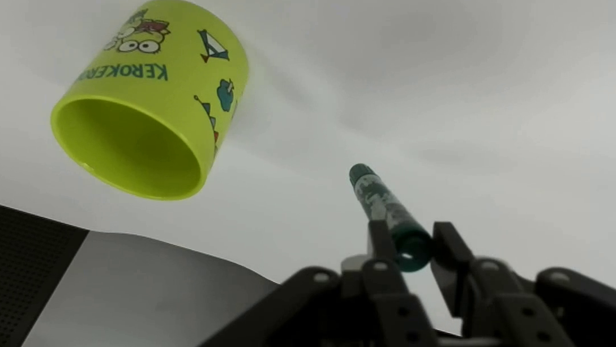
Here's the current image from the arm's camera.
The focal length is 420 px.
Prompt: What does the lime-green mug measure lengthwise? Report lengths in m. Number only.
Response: 0.13

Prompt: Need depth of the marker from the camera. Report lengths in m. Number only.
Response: 0.20

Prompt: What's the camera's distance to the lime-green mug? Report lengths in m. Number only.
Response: 0.21

